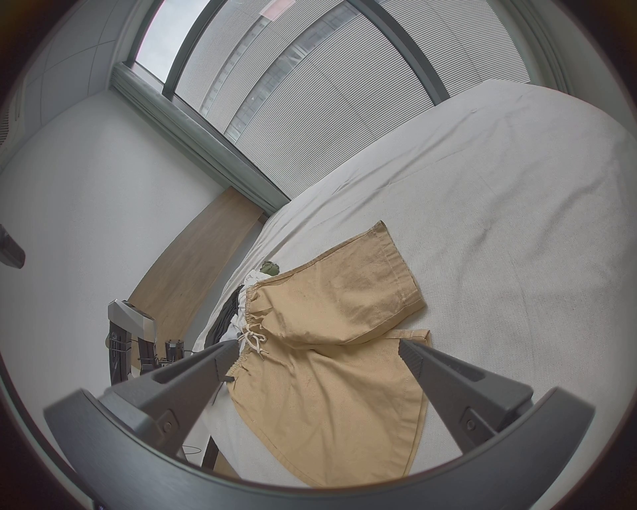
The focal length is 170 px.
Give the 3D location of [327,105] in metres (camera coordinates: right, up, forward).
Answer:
(0.060, 0.969, 0.888)

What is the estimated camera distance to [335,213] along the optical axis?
590mm

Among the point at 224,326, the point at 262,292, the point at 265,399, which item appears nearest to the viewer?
the point at 265,399

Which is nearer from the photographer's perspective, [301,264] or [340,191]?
[301,264]

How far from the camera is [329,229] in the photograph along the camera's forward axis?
0.540m

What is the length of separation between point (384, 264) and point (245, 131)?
1.444m

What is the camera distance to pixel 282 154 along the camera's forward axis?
3.940ft

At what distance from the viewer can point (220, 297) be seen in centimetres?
99.6

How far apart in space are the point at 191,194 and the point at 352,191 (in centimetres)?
128.3

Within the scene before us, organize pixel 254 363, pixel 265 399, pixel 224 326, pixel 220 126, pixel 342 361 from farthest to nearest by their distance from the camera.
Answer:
pixel 220 126 → pixel 224 326 → pixel 254 363 → pixel 265 399 → pixel 342 361

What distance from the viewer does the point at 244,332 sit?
44.4 cm

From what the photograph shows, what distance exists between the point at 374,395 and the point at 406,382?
4.5 centimetres

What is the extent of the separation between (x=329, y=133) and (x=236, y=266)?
115.7 centimetres

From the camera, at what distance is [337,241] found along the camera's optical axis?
46.8 cm

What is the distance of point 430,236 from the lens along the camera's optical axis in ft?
0.866

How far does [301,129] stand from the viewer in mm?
1038

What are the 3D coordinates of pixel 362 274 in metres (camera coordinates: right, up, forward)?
(0.085, -0.035, 0.327)

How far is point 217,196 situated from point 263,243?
2.347ft

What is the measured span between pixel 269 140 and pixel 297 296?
4.078 ft

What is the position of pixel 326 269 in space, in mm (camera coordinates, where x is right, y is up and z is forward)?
(22, -32, 424)

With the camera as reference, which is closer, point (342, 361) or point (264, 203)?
point (342, 361)

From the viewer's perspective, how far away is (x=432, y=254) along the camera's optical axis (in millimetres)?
241

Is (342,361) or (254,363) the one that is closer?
(342,361)
